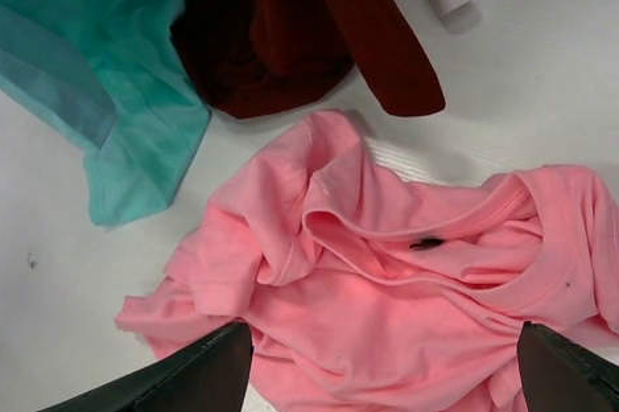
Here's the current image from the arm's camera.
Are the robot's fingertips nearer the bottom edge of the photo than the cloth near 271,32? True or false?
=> True.
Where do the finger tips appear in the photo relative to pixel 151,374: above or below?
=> Above.
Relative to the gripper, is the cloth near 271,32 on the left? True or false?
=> True.
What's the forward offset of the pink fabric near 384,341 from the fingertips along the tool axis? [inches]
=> ~4.2 in.
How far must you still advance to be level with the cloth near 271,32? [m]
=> ~0.261 m.
